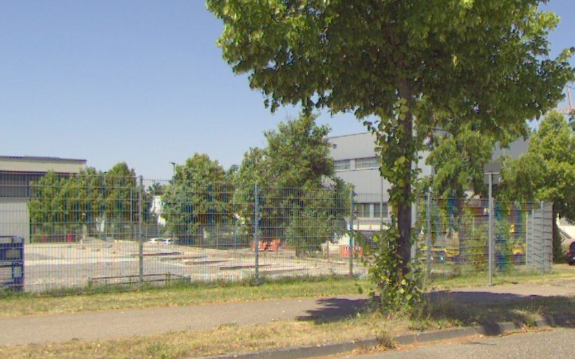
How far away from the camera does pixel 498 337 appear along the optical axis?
7547 millimetres

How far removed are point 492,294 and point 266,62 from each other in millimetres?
5711

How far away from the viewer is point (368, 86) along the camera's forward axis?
1008 cm

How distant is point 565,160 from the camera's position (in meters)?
40.2

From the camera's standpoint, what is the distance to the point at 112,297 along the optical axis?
10.9 meters

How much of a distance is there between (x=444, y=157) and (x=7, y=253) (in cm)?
2074

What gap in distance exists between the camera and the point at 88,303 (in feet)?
33.5

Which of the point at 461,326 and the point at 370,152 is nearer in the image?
the point at 461,326

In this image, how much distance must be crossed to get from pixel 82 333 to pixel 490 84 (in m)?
6.30

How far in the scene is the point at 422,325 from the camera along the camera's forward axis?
767 centimetres

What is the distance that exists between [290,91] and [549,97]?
3.83m

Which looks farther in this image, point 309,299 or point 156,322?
point 309,299

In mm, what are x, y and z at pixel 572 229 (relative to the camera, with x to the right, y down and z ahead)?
(31318, 5242, 72867)

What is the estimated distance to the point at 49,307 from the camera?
9803mm

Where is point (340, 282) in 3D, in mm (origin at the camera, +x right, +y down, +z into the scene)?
(1072, 1994, 13547)

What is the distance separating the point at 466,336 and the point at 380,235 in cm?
197

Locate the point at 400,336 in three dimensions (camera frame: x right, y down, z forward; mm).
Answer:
(1249, 1653, 7302)

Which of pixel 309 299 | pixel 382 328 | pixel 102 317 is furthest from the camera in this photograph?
pixel 309 299

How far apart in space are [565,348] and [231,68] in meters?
4.87

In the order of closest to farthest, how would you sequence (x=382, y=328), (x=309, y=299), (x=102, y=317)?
(x=382, y=328), (x=102, y=317), (x=309, y=299)

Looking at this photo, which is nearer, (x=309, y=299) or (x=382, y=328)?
(x=382, y=328)

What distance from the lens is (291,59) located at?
8.64m

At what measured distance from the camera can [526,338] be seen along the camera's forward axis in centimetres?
735
